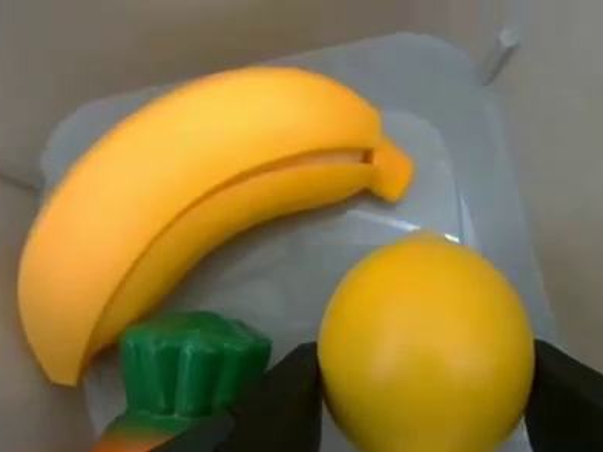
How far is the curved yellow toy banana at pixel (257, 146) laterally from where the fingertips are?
Left 3.5 cm.
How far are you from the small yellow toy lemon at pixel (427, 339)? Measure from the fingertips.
Roughly 2.9 cm.
